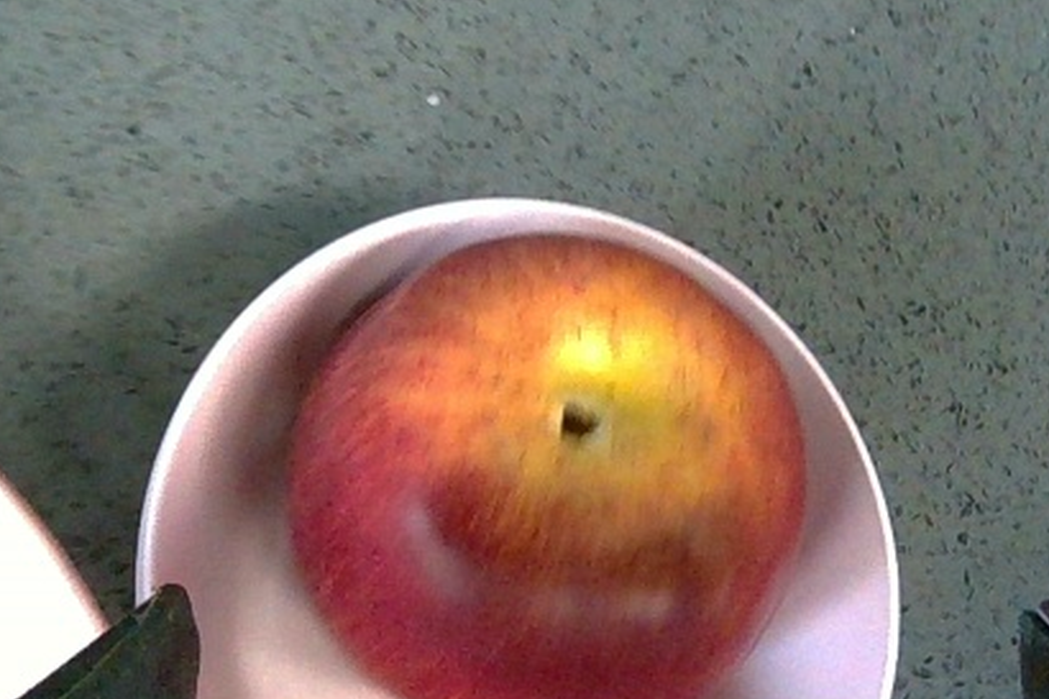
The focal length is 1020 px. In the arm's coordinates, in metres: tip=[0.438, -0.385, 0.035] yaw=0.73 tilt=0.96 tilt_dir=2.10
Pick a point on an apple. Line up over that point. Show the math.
Apple: at (546, 464)
Going straight down, the gripper lands at: (483, 689)
Gap right in the picture ≈ 0.003 m
Gap up in the picture ≈ 0.026 m
Picture right, in the arm's axes = (cos(yaw), sin(yaw)) = (cos(0.73), sin(0.73)) = (0.745, 0.667)
Picture up, in the arm's axes = (-sin(yaw), cos(yaw)) = (-0.667, 0.745)
Move = gap right × picture right + gap up × picture up = 0.003 × (0.745, 0.667) + 0.026 × (-0.667, 0.745) = (-0.015, 0.021) m
Goal = tip + move = (0.438, -0.385) + (-0.015, 0.021) = (0.423, -0.364) m
Distance to move = √((-0.015)² + 0.021²) = 0.026 m
Already lined up (within 0.02 m)? 0.026 ≥ 0.02, so no
